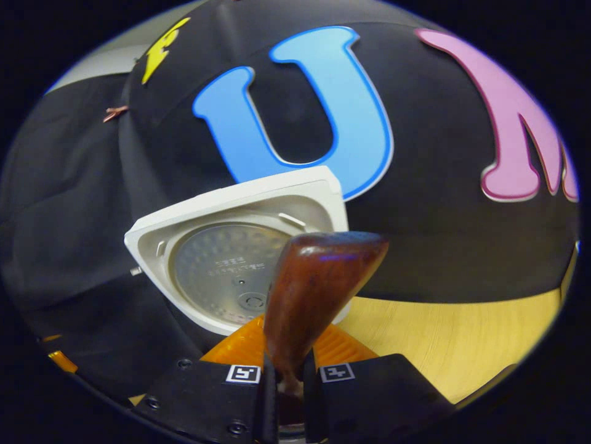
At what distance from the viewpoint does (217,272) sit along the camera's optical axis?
0.185 meters

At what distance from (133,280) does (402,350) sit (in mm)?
830

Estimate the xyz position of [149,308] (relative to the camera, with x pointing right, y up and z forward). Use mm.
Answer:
(-519, -351, 504)

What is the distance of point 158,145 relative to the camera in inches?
16.47

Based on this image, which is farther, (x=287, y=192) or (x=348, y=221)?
(x=348, y=221)

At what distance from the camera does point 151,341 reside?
17.30 inches

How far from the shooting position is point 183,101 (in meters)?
0.301

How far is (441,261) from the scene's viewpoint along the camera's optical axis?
259mm

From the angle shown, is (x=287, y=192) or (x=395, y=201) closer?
(x=287, y=192)

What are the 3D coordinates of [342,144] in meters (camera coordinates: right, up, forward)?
(0.061, 0.110, 0.228)

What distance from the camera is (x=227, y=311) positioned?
0.212m

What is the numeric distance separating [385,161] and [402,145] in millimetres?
34

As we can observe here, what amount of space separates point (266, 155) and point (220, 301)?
24.1 cm

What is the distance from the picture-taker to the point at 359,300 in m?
0.482

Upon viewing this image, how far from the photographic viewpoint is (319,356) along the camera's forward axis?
0.077 m

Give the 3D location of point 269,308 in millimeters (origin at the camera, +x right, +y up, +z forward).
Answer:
(-10, -41, 74)

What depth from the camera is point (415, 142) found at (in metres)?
0.184

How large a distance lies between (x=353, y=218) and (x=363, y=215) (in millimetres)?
18

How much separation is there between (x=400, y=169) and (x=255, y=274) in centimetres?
21.7

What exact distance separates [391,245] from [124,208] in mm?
851

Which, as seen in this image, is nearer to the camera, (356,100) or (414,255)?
(356,100)

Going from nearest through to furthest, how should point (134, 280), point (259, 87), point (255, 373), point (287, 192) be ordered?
point (255, 373) < point (287, 192) < point (259, 87) < point (134, 280)

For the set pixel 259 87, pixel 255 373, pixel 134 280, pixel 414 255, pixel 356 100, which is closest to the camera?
pixel 255 373
